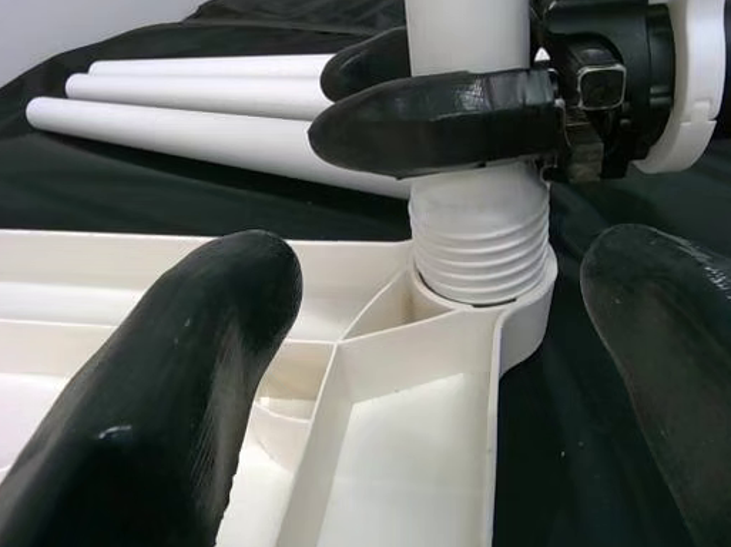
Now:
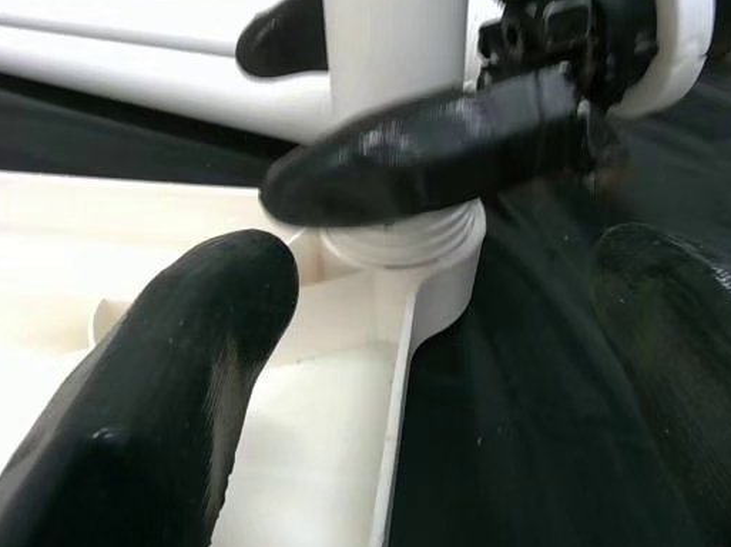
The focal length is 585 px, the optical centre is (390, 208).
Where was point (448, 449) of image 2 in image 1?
[538, 461]
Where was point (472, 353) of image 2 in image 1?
[553, 377]
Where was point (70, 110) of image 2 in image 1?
[177, 175]
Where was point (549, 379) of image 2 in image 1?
[625, 398]
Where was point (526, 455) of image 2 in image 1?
[609, 465]
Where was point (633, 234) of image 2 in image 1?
on the gripper
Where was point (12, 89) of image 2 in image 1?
[125, 158]
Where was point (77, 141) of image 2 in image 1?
[187, 203]
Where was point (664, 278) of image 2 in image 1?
on the gripper
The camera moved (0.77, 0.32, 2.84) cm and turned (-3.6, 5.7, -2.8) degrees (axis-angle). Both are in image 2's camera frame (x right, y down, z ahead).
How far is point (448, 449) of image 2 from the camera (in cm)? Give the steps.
Match in image 1: (538, 461)
Lens distortion: small
Without the rotation = (538, 461) rotated by (3.6, -5.7, 2.8) degrees = (464, 419)
Disparity in y = 419 - 449 = -30 px
Pixels from centre = 419 - 208 = 211 px
Depth = (focal length * move down - pixels from centre * move ahead) / disparity = (585 * 0.32 - 211 * 2.84) / (-30) = (187.2 - 599.24) / (-30) = -412.04 / (-30) = 13.7 cm
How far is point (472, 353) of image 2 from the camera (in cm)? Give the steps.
Match in image 1: (553, 377)
Lens distortion: small
Without the rotation = (553, 377) rotated by (3.6, -5.7, 2.8) degrees = (483, 341)
Disparity in y = 341 - 353 = -12 px
Pixels from centre = 341 - 208 = 133 px
Depth = (focal length * move down - pixels from centre * move ahead) / disparity = (585 * 0.32 - 133 * 2.84) / (-12) = (187.2 - 377.72) / (-12) = -190.52 / (-12) = 15.9 cm
